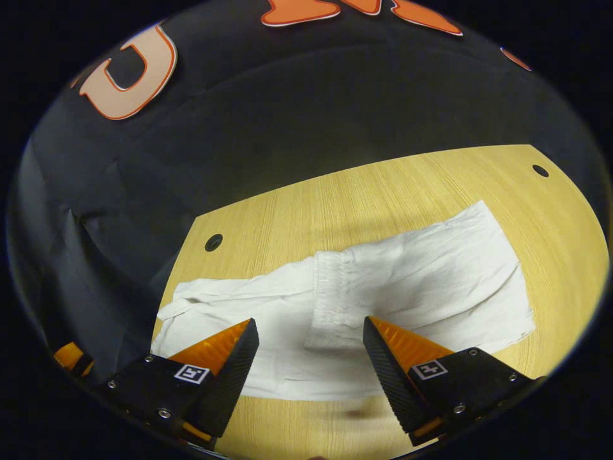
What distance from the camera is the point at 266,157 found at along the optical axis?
394 millimetres

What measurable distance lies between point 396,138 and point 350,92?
0.488 ft

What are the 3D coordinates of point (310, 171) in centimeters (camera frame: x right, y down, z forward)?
(0.9, -14.7, 43.9)

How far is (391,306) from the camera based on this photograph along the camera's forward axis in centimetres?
20.2

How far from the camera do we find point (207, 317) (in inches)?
11.42

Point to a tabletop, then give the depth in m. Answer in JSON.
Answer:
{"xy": [213, 243], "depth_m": 0.456}

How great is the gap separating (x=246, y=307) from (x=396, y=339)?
241mm

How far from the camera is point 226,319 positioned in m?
0.278

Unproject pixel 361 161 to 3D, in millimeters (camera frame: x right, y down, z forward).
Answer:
(120, -169, 416)

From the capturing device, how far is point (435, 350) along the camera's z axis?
0.252ft

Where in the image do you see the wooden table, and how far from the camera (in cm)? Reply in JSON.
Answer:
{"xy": [342, 204], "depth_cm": 38.7}

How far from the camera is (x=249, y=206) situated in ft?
1.639

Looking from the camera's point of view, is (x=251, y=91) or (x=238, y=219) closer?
(x=251, y=91)

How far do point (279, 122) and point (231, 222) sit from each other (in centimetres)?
29.0

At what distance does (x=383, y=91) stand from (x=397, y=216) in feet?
0.840

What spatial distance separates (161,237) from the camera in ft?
1.855

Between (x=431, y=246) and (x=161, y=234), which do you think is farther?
(x=161, y=234)

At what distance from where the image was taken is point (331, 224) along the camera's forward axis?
0.361 m

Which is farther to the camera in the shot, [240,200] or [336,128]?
[240,200]
